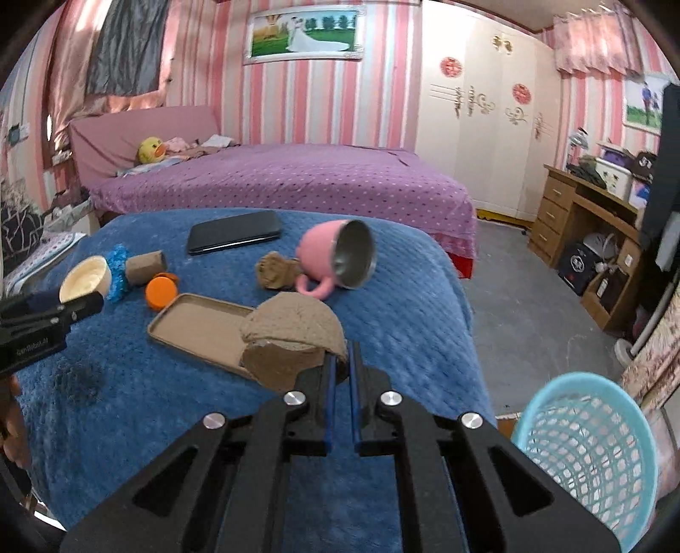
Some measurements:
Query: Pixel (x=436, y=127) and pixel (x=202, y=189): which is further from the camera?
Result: Pixel (x=436, y=127).
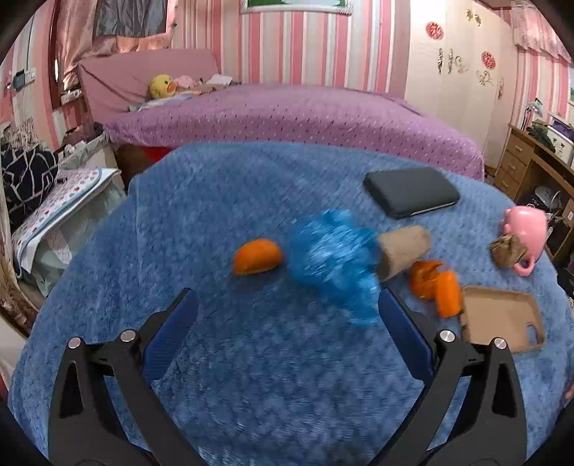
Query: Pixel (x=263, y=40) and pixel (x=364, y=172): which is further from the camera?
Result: Pixel (x=263, y=40).
